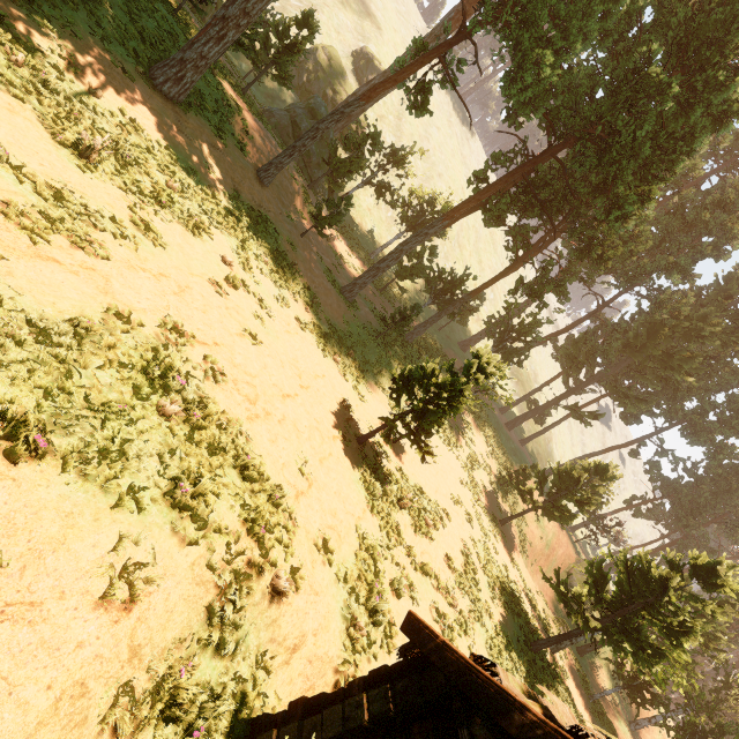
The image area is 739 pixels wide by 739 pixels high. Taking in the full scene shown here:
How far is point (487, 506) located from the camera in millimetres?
26797

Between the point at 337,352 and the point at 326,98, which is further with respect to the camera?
the point at 326,98

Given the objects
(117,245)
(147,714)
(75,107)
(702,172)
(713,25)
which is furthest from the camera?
(702,172)

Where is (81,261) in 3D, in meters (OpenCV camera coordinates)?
(-5.48, -2.05, 7.03)

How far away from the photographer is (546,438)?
63312 mm

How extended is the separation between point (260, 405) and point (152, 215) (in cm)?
635

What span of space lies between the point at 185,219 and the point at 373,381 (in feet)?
43.8

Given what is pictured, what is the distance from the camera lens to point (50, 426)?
188 inches

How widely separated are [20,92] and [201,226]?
4.72 metres

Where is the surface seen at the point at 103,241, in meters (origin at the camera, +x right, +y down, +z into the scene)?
(-5.60, -2.69, 7.78)

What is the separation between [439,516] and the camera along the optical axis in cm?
1708

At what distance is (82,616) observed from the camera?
404 centimetres

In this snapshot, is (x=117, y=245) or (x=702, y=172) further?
(x=702, y=172)

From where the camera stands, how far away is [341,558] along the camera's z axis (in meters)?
9.19

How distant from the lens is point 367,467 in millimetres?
13906

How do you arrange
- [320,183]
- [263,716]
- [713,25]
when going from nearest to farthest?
[263,716] → [713,25] → [320,183]

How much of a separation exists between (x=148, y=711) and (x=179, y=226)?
37.1 ft

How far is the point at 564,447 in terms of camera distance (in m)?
77.7

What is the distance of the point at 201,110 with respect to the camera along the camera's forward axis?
16109 mm

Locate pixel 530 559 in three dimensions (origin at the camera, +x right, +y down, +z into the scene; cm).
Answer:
(1413, 1666, 3241)

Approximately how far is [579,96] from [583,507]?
80.1 feet

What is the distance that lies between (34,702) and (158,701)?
1647 mm

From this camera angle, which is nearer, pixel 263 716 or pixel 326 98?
pixel 263 716
